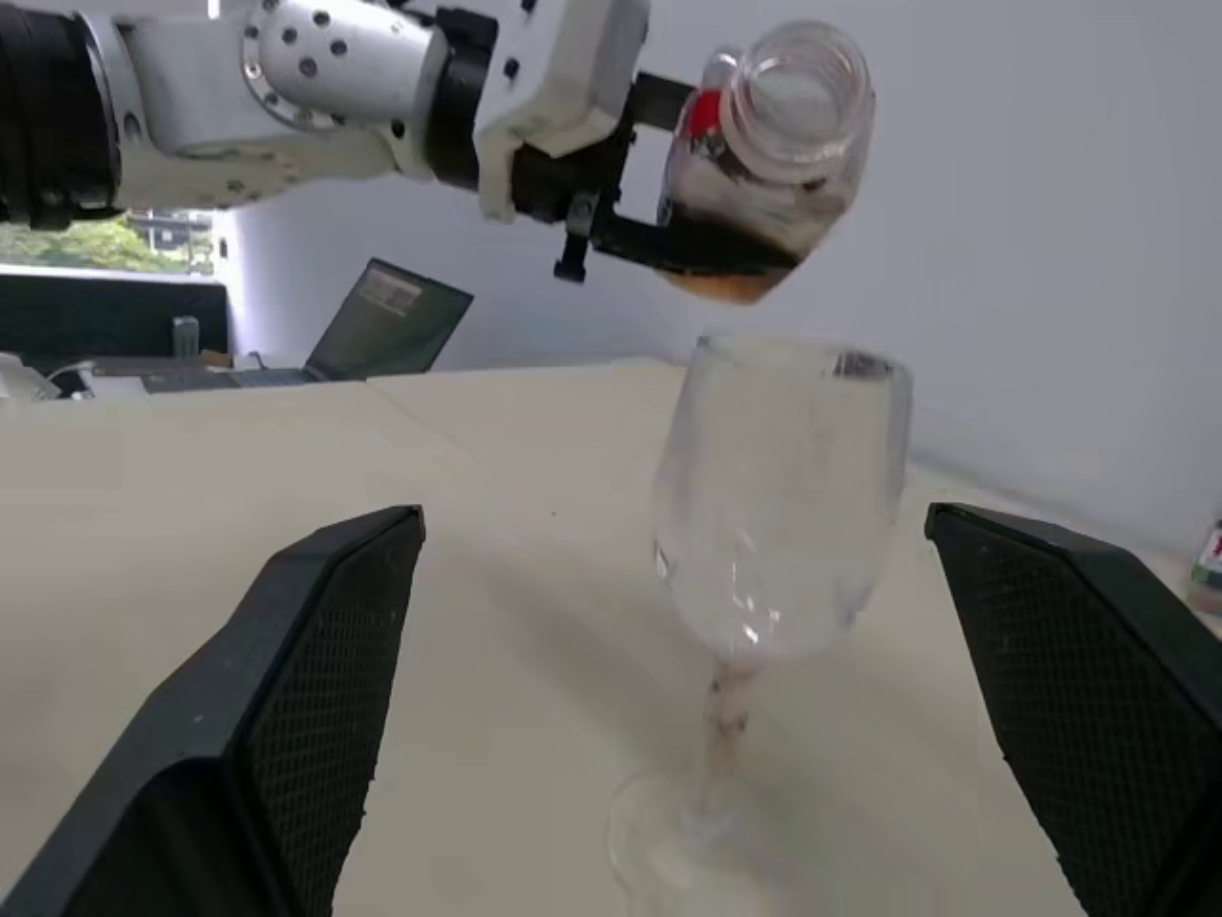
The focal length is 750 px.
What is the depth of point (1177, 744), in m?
0.061
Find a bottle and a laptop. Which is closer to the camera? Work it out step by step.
Bottle: pixel (770, 144), depth ≈ 20.5 cm
Laptop: pixel (396, 319), depth ≈ 93.2 cm
Comparison: 20.5 < 93.2
Closer to the camera: bottle
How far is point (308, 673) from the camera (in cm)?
6.7
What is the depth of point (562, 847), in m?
0.236
